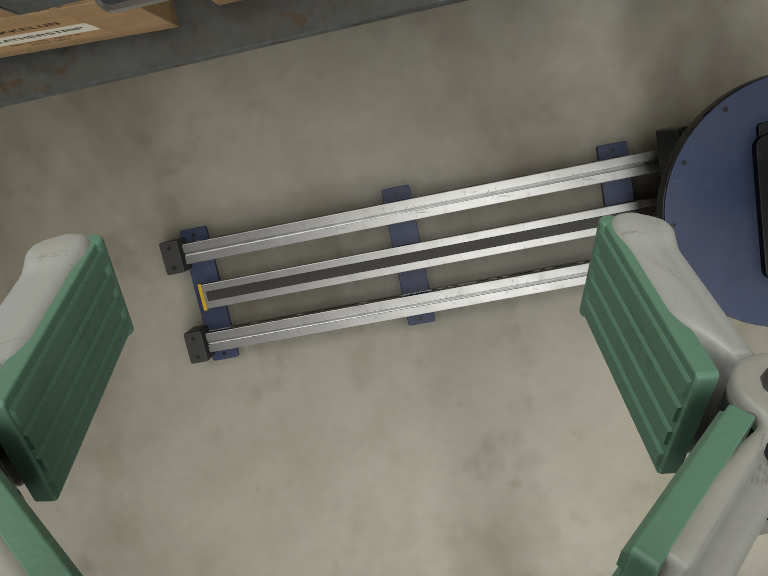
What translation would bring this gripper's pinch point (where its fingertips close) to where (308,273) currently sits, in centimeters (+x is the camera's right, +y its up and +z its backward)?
(-15.5, 2.8, -126.8)

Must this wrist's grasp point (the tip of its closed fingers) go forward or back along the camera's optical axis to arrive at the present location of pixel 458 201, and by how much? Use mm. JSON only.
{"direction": "forward", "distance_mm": 1210}

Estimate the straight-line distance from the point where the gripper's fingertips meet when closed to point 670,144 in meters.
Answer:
1.20

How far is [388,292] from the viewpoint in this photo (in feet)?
4.69

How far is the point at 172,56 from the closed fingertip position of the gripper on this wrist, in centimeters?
113.2

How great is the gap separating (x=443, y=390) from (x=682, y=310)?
138.5cm

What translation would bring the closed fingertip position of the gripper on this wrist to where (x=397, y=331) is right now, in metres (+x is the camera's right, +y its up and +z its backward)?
(0.036, -0.099, -1.311)

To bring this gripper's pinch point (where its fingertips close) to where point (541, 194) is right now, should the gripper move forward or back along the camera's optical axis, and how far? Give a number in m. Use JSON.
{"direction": "forward", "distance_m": 1.192}

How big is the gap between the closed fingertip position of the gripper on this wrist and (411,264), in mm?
1254

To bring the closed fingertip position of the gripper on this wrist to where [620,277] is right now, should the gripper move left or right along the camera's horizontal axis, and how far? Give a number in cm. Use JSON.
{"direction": "right", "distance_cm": 4.9}

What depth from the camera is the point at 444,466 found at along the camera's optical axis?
4.941 ft

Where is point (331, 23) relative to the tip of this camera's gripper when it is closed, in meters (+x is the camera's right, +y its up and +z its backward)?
(-0.082, 0.442, -0.970)

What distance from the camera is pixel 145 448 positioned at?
1546 mm

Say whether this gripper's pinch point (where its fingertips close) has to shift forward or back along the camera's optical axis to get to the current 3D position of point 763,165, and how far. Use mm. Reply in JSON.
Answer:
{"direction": "forward", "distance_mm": 947}

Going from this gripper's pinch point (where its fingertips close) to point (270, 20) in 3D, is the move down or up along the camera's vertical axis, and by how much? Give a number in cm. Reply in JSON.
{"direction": "up", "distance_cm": 44.9}

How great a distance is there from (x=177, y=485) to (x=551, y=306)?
37.93 inches

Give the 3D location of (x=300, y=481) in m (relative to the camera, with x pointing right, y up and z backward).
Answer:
(-0.195, -0.452, -1.537)

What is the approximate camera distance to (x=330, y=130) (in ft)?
4.49

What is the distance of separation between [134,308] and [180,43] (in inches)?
24.33

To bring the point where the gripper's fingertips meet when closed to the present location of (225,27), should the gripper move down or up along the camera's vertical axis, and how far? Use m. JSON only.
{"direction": "up", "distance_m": 0.440}
